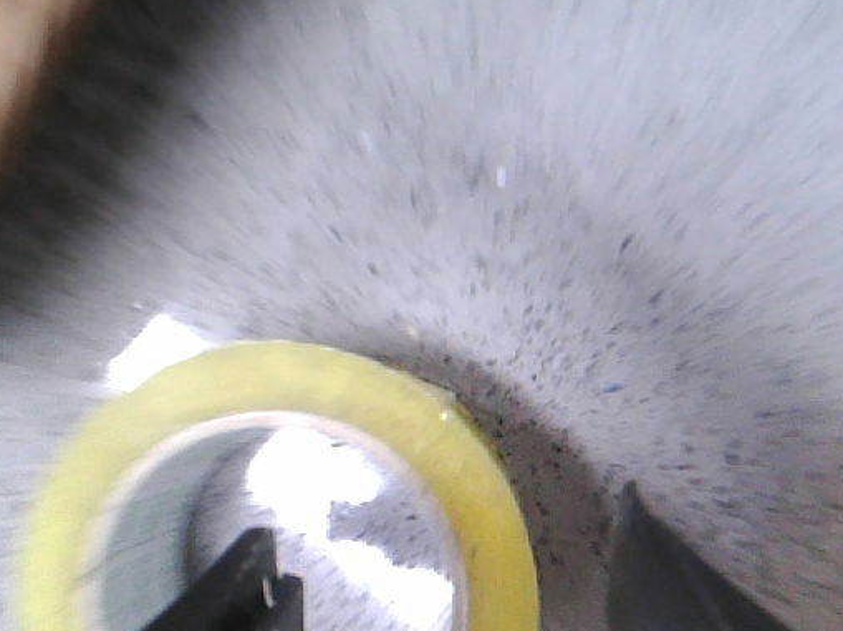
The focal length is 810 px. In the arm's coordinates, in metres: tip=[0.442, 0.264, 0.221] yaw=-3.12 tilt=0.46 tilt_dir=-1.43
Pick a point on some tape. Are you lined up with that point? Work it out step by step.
Tape: pixel (489, 529)
Where the gripper would land: (469, 538)
Offset right in the picture ≈ 0.004 m
Offset up in the picture ≈ 0.002 m
Picture right, in the arm's axes = (cos(yaw), sin(yaw)) = (cos(-3.12), sin(-3.12)) = (-1.000, -0.022)
Picture up, in the arm's axes = (-sin(yaw), cos(yaw)) = (0.022, -1.000)
Move = offset right × picture right + offset up × picture up = 0.004 × (-1.000, -0.022) + 0.002 × (0.022, -1.000) = (-0.004, -0.002) m
New position = tip + move = (0.442, 0.264) + (-0.004, -0.002) = (0.438, 0.262) m
Distance to move = √((-0.004)² + (-0.002)²) = 0.004 m
Lined up (within 0.02 m)? 0.004 < 0.02, so yes
